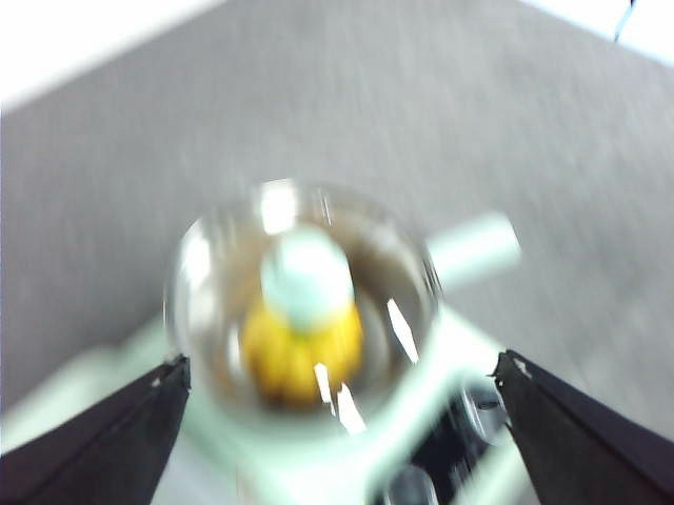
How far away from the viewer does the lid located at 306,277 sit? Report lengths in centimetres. 23.9 centimetres.
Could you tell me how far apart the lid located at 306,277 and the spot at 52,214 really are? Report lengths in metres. 0.351 metres.
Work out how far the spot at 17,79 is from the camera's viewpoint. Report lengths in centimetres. 54.2 centimetres.
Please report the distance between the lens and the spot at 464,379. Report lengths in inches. 13.5 inches.
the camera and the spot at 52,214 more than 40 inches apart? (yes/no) No.
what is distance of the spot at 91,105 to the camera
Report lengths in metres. 0.545 metres.
